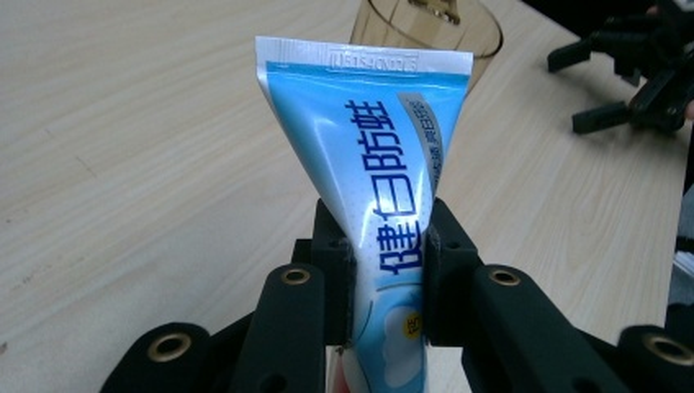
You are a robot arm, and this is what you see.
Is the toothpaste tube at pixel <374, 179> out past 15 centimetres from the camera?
no
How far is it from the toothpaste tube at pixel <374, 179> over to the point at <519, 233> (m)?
My estimate is 0.206 metres.
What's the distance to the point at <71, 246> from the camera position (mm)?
About 173 millimetres.
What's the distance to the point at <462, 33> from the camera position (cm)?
About 20.3 centimetres.
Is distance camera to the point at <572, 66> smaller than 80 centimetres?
yes
